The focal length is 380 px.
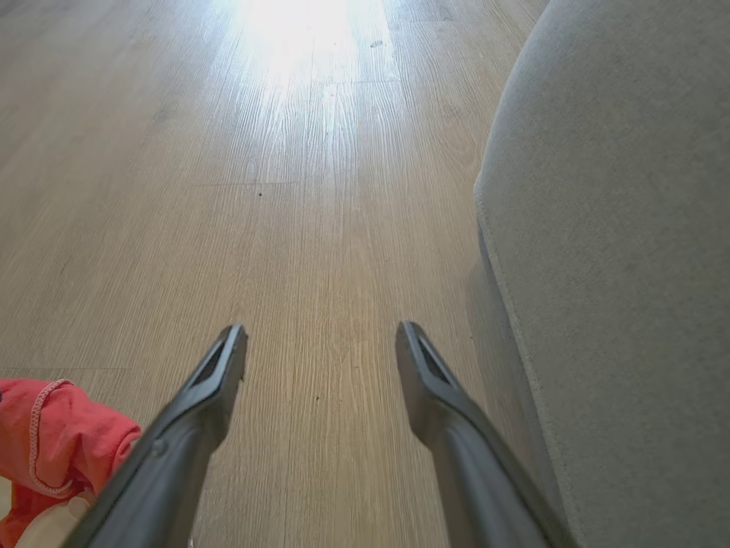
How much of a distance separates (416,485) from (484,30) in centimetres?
94.5

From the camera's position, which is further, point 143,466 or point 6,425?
point 6,425

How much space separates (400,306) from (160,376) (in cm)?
27.4

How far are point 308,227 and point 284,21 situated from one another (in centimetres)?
72.4

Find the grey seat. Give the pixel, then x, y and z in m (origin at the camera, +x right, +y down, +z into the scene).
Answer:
[652,267], at (0.125, -0.003, 0.179)

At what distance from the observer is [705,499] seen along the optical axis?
5.95 inches

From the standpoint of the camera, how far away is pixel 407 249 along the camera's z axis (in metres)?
0.490

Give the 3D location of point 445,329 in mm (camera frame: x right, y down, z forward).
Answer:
(86, 61, 424)

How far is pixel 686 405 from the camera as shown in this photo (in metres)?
0.162

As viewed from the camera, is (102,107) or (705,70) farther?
(102,107)

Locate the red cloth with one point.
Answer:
[60,441]

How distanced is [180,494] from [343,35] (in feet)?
3.297

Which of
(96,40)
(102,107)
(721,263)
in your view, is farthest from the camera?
(96,40)

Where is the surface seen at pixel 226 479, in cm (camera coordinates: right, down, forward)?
(-12.4, 18.6, 32.6)

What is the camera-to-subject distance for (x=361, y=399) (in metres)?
0.375

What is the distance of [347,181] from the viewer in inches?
22.32

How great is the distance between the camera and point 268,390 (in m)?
0.375

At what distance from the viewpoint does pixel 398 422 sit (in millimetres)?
364

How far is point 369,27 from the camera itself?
900 mm
